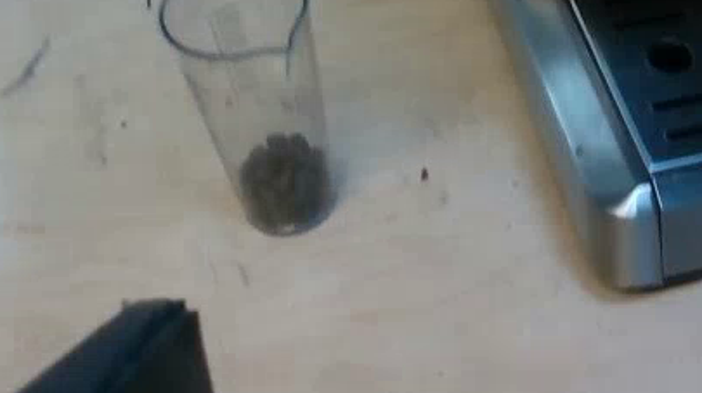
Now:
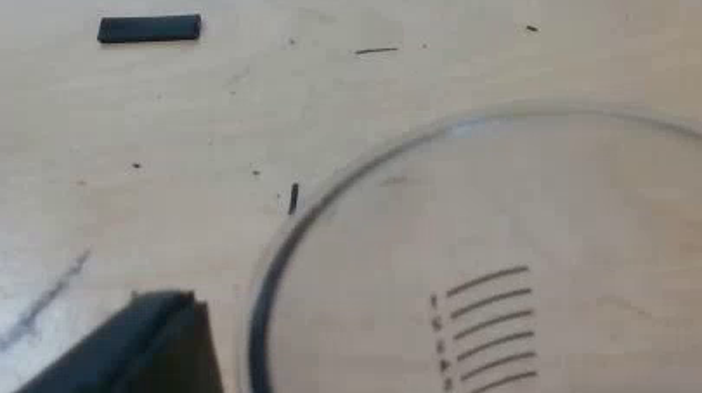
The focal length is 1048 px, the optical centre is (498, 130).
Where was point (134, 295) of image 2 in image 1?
[77, 52]
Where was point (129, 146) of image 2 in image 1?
out of view
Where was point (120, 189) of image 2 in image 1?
[54, 3]
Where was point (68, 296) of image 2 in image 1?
[45, 58]
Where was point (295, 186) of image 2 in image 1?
out of view
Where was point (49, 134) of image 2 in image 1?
out of view
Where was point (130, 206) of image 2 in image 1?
[62, 11]
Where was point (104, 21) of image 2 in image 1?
out of view
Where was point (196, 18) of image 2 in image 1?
out of view
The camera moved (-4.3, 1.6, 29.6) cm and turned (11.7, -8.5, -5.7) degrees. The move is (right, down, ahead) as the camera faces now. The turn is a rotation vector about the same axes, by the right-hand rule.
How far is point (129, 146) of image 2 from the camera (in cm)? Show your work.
Match in image 1: out of view, so can't triangulate
Depth ≈ 29.1 cm
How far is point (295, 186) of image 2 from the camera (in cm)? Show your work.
Match in image 1: out of view, so can't triangulate
Depth ≈ 27.4 cm
